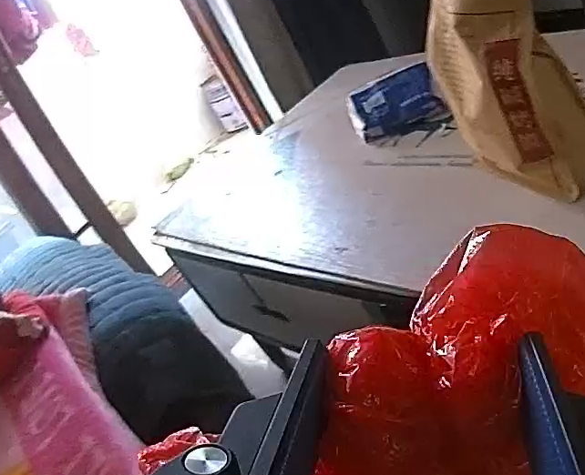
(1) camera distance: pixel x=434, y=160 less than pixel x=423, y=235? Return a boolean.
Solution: False
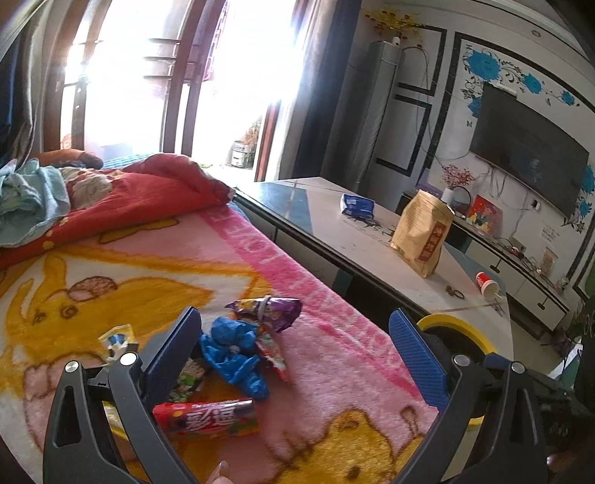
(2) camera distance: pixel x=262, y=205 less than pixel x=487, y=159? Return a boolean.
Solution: True
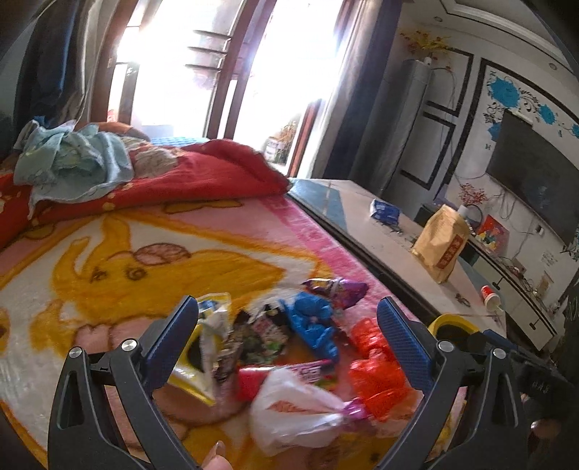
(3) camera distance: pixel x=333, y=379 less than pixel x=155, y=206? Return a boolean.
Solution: True
